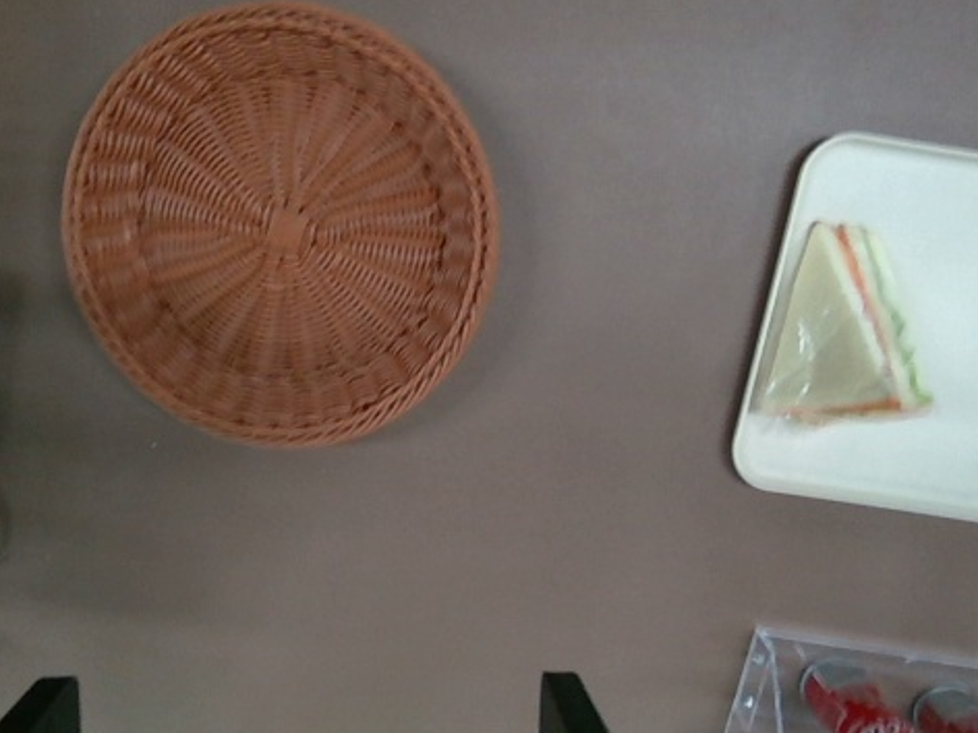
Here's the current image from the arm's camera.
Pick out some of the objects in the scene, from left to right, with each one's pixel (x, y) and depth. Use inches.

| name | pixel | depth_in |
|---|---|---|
| round wicker basket | [280, 220] | 22.5 |
| wrapped sandwich | [842, 346] | 21.3 |

